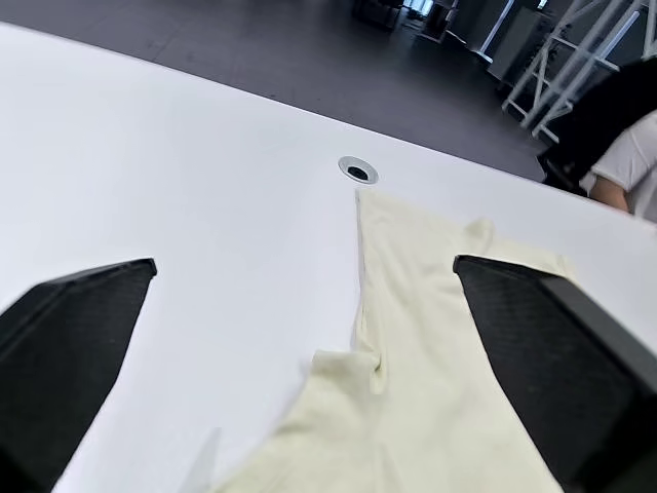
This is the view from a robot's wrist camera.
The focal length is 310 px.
From the viewpoint of this photo, the spot at [232, 244] is 27.1 centimeters away.
Of the pair the spot at [116, 354] and the spot at [354, 408], the one farther out is the spot at [354, 408].
Along the camera's viewing axis, the spot at [412, 368] is 25.2 centimeters out.
The spot at [563, 293] lies at roughly 6.2 centimeters from the camera.
When the spot at [152, 207] and the spot at [194, 475] are compared by camera distance, the farther is the spot at [152, 207].
